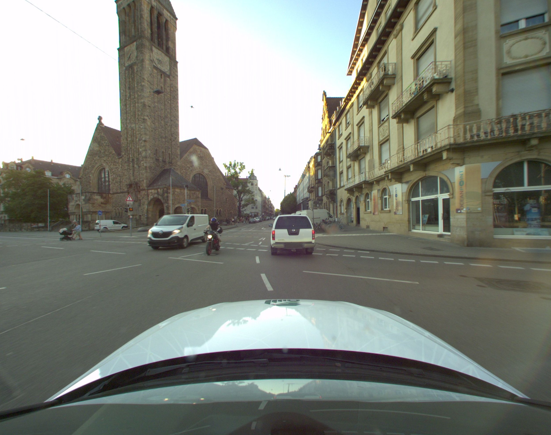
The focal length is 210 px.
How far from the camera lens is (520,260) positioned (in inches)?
300

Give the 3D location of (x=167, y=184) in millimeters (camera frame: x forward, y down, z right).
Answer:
(34959, -5229, -17272)

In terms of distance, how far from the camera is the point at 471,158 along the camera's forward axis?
9737 mm

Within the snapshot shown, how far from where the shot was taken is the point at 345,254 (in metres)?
9.14

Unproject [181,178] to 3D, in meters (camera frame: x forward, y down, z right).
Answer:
(39.25, -6.90, -16.95)

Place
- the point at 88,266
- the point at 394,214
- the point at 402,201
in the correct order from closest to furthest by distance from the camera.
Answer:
the point at 88,266, the point at 402,201, the point at 394,214

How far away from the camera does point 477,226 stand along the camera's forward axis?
31.7ft

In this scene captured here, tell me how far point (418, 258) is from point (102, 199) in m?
49.6

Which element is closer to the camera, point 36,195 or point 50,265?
point 50,265

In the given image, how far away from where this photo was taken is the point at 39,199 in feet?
143

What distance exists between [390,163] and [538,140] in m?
7.13

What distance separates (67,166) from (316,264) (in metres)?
106

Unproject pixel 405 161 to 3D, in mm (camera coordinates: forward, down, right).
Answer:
(12982, -3389, 7975)

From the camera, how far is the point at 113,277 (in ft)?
19.9

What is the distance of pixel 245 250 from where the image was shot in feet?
36.0

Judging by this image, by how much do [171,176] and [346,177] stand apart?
29.1 m

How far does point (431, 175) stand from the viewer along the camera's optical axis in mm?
12290

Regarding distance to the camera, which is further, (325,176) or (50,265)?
(325,176)

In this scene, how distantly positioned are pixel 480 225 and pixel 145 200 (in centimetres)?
4179

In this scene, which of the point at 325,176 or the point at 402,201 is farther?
the point at 325,176

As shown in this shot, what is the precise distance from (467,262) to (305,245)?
5564 mm

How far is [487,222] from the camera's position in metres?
9.51

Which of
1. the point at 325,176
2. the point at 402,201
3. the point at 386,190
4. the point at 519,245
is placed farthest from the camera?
the point at 325,176
